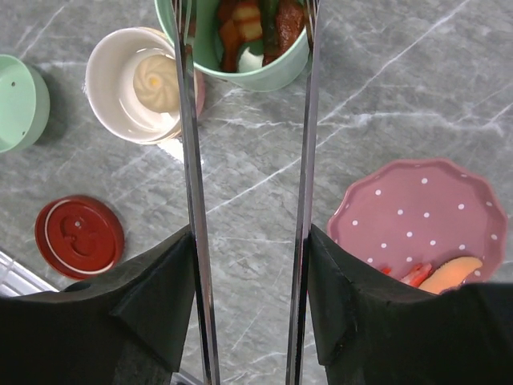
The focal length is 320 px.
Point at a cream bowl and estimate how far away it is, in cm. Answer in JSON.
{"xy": [111, 80], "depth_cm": 34.1}
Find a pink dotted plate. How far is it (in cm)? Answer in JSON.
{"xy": [417, 212], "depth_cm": 36.0}
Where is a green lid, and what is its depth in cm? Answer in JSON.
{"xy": [20, 99], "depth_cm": 38.1}
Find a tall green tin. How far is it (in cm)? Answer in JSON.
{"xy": [233, 48], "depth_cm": 29.2}
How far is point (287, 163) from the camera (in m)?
0.372
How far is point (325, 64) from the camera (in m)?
0.341
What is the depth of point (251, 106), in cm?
36.1
